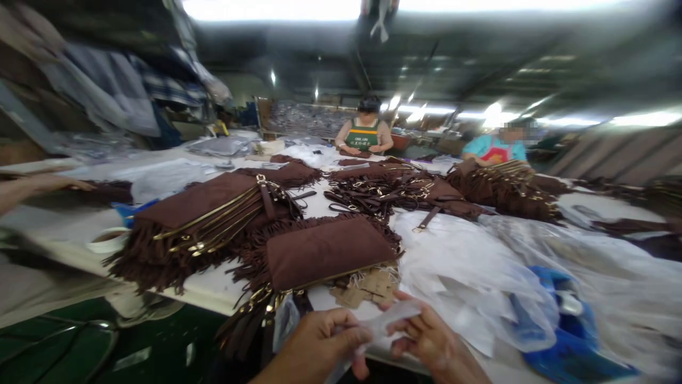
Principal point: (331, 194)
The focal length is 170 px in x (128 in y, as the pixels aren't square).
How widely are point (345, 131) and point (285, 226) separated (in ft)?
5.39

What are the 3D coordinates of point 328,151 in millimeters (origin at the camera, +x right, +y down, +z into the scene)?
(-23, -468, 1365)

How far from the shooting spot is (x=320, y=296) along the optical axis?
0.35m

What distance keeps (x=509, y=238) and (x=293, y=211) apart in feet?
2.17

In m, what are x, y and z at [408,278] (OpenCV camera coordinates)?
(0.180, 0.262, 0.391)

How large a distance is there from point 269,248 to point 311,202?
1.227 feet

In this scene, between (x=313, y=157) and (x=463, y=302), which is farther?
(x=313, y=157)

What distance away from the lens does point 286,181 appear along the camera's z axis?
89.2 cm

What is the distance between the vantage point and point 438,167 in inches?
52.96

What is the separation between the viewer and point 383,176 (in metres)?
0.98

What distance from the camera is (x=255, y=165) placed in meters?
1.09

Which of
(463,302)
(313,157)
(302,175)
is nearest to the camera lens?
(463,302)

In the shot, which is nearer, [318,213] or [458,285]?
[458,285]

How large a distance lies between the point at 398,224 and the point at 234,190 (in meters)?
0.55

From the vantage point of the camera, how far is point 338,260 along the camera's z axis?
0.36 meters

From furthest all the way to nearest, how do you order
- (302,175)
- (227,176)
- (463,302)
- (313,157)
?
(313,157) > (302,175) > (227,176) > (463,302)

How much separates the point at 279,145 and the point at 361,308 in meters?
1.49

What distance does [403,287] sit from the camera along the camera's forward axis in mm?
375

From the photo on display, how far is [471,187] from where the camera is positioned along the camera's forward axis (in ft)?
2.60

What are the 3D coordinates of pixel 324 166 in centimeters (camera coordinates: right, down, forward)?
(-5.6, -27.9, 125.8)

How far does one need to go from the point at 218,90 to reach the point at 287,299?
1773 millimetres

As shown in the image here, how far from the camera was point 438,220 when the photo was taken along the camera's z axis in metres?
0.58
